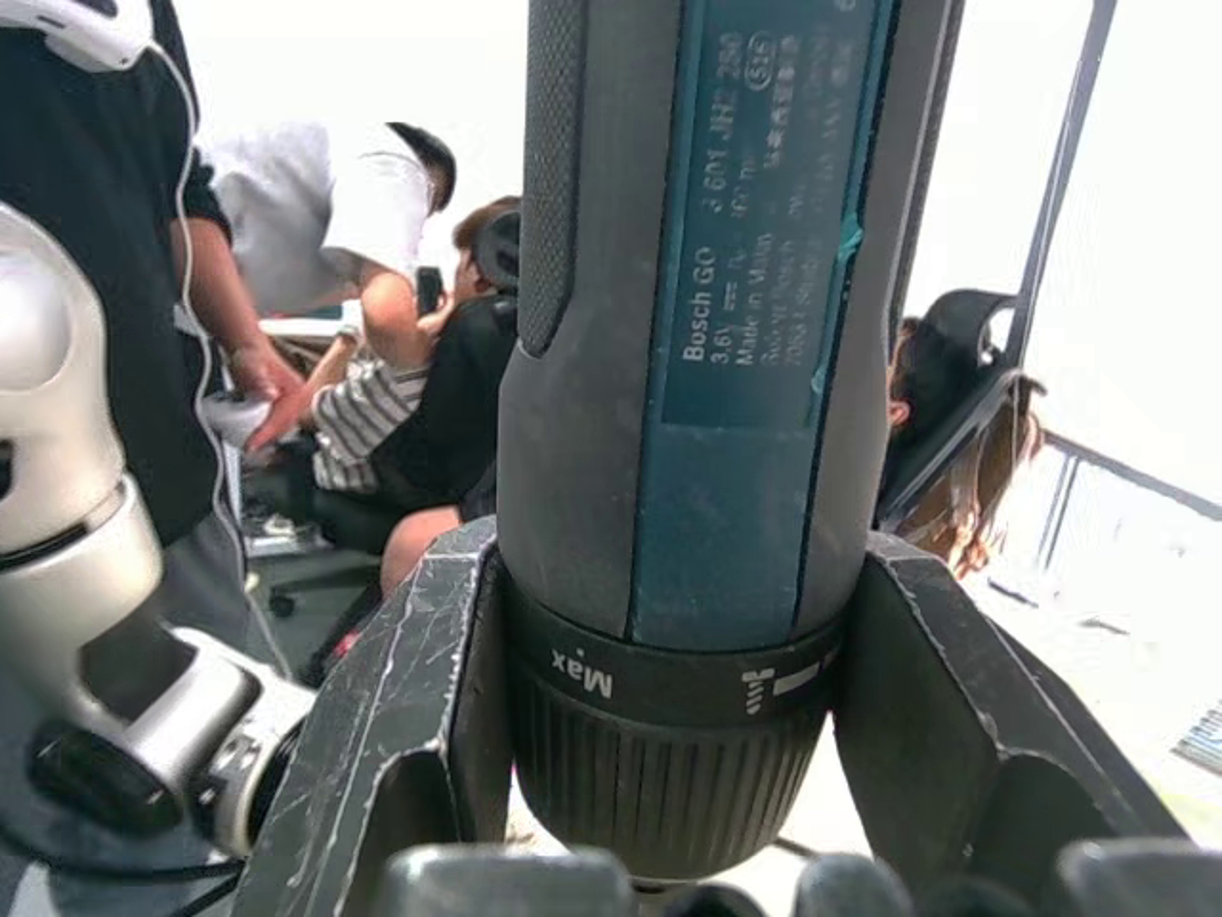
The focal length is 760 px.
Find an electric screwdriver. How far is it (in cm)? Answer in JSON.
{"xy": [690, 467], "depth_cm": 6.3}
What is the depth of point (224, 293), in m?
0.721
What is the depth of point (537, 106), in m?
0.063
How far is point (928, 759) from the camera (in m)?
0.066
